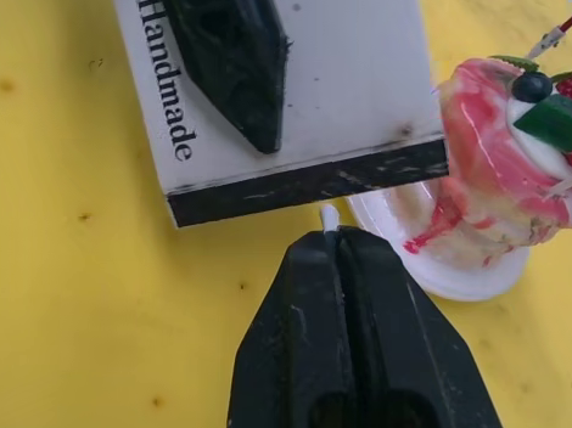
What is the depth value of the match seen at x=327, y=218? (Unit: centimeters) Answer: 11.4 centimeters
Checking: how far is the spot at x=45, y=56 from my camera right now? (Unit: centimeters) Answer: 18.4 centimeters
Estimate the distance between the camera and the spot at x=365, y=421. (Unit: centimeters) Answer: 6.4 centimeters
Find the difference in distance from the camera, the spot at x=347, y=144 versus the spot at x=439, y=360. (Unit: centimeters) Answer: 6.5 centimeters
